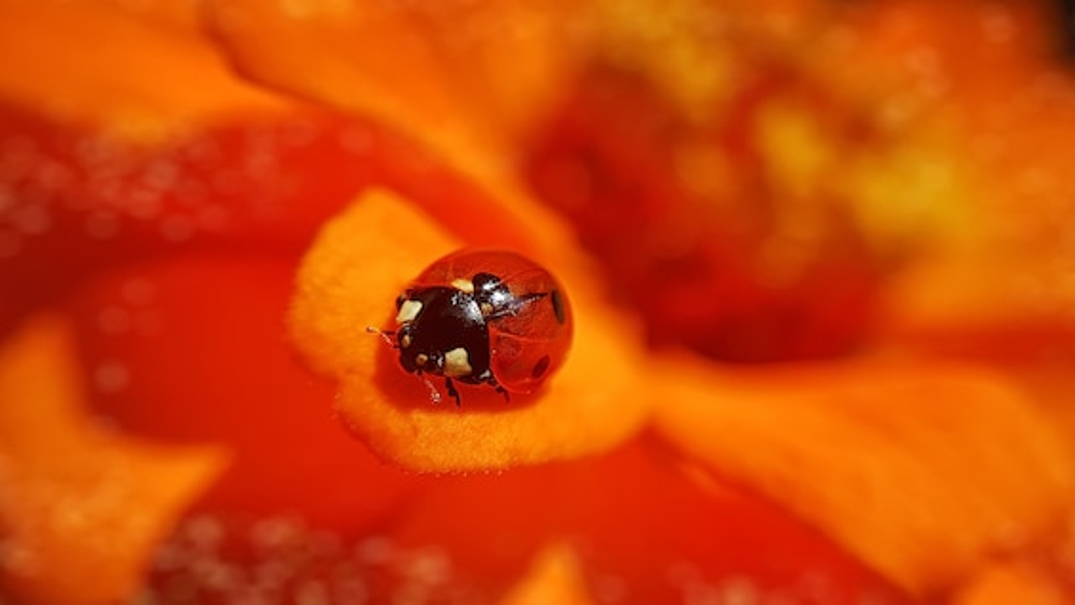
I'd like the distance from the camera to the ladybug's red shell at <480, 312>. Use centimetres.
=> 8.5 centimetres
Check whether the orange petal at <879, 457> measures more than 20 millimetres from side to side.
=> Nope
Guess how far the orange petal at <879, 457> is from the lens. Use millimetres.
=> 108 millimetres
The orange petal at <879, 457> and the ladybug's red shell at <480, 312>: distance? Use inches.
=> 1.1 inches
